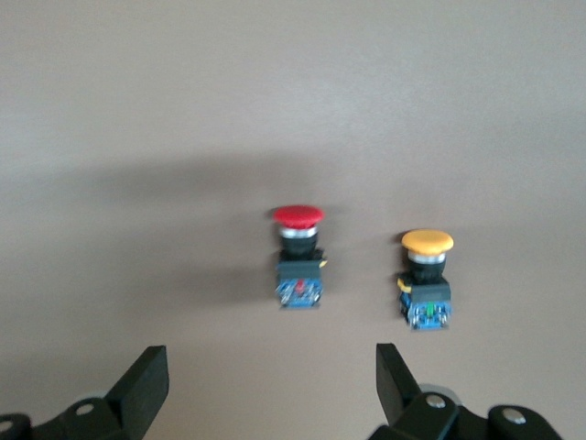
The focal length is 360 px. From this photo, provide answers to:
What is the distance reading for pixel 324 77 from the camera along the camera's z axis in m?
0.27

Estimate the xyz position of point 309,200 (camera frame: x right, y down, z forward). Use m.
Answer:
(0.012, -0.017, 0.287)

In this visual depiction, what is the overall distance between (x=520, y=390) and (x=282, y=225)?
285 mm

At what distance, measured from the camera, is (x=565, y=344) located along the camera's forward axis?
0.33m

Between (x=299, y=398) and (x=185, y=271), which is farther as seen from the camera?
(x=299, y=398)

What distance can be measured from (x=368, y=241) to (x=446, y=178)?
8.1cm

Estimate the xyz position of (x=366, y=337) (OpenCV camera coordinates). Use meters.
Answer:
(0.064, 0.104, 0.317)

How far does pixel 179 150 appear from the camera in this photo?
27.4 cm

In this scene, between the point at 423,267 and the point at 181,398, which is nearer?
the point at 423,267

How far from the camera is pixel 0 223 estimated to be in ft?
0.92

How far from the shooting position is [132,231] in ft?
0.94

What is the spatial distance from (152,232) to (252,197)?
8.6 centimetres

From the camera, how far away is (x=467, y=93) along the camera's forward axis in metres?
0.27

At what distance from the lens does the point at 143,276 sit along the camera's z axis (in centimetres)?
29.5

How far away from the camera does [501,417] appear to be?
0.10m

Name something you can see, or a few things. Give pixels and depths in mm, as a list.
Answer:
- red button [298,257]: 273 mm
- twin [427,280]: 279 mm

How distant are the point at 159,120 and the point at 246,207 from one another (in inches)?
3.67

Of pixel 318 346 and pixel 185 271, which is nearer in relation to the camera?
pixel 185 271
